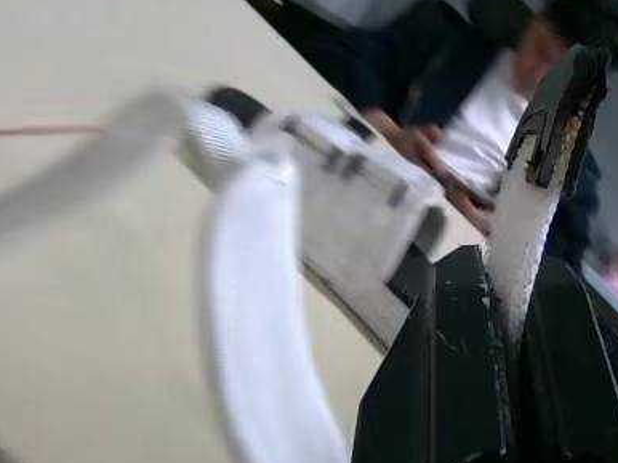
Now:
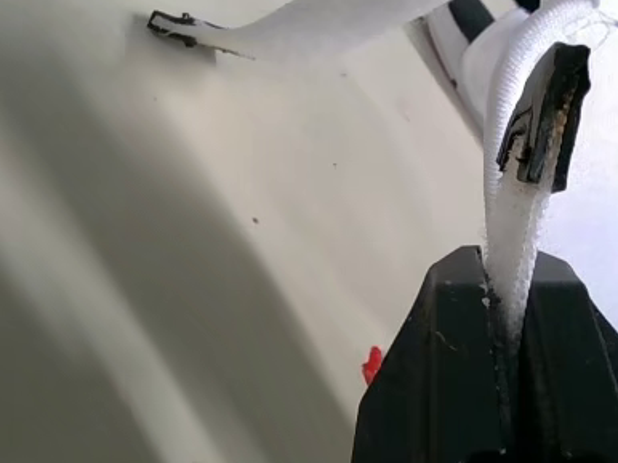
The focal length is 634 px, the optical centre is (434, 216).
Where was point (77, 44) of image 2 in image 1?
out of view
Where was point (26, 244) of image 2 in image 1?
out of view
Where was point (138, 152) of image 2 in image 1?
out of view
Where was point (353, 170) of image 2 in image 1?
[92, 321]
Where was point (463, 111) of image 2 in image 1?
hidden
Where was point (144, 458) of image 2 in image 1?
out of view
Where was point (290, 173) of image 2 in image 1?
[9, 350]
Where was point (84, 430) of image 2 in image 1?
out of view
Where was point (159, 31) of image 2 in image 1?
out of view
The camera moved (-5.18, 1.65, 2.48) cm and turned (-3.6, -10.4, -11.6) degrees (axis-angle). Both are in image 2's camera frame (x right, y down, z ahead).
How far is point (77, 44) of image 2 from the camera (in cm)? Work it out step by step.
Match in image 1: out of view, so can't triangulate
Estimated depth ~ 14.0 cm
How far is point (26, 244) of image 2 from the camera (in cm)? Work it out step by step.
Match in image 1: out of view, so can't triangulate
Estimated depth ~ 10.3 cm
